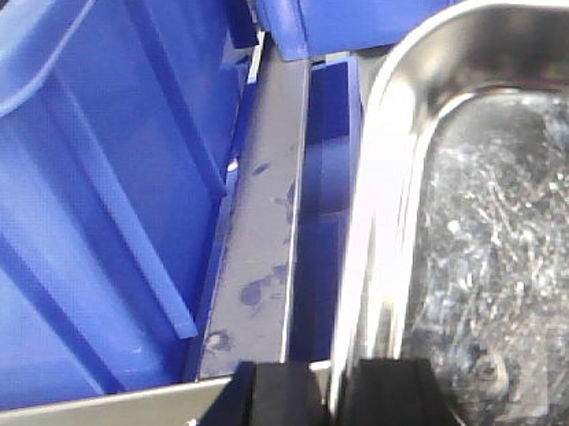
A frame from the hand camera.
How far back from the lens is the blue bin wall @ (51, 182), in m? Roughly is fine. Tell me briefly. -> The estimated depth of the blue bin wall @ (51, 182) from the camera is 0.24 meters.
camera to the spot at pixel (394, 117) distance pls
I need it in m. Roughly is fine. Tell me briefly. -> The spot at pixel (394, 117) appears at a camera distance of 0.19 meters.
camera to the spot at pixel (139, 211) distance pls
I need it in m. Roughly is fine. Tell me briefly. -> The range from the camera to the spot at pixel (139, 211) is 0.28 meters.
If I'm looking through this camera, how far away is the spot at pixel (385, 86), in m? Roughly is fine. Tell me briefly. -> Along the camera's viewing axis, the spot at pixel (385, 86) is 0.19 meters out.
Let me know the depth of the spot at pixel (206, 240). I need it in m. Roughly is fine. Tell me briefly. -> The spot at pixel (206, 240) lies at roughly 0.36 meters from the camera.
